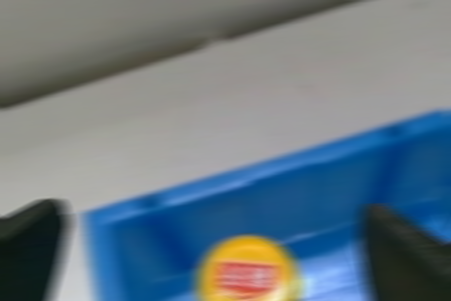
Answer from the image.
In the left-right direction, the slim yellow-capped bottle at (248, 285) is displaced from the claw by 1.2 cm right.
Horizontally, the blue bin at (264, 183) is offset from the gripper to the right.
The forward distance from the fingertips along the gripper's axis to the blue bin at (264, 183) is 8.8 cm.
